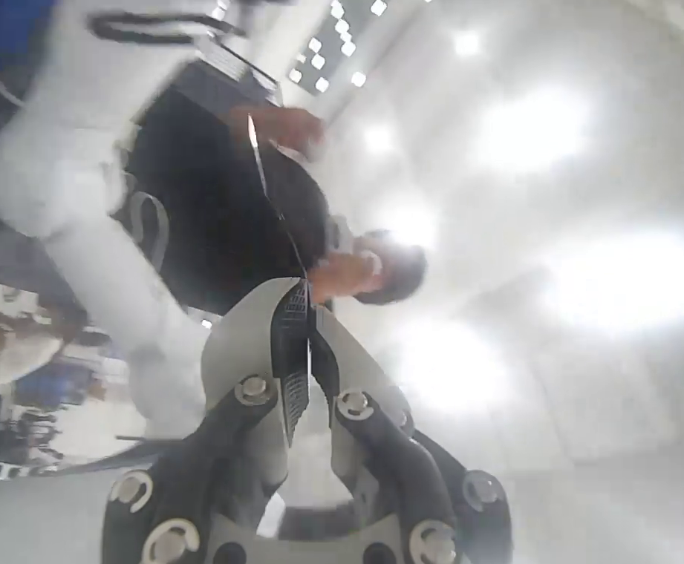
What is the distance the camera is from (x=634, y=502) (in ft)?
9.40

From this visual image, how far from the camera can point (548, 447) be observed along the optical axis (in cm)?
362.7

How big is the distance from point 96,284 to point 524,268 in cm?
512.8

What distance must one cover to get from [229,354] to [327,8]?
7.85m

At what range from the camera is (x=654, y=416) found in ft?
10.33

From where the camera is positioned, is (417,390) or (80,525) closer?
(80,525)

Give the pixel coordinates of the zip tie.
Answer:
(261, 162)

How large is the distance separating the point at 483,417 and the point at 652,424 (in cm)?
167.8

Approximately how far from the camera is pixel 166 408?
407mm

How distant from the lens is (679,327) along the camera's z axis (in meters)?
3.39

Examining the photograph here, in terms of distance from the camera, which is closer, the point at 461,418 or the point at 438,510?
the point at 438,510

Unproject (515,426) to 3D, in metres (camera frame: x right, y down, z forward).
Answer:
(1.950, 1.621, 3.988)

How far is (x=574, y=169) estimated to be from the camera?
4799 millimetres

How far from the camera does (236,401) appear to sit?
85mm

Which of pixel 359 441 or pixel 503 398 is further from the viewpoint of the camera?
pixel 503 398

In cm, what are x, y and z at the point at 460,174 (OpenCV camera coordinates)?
(184.3, -167.4, 584.6)

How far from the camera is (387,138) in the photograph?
22.479 ft

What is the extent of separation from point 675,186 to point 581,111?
1.60 meters
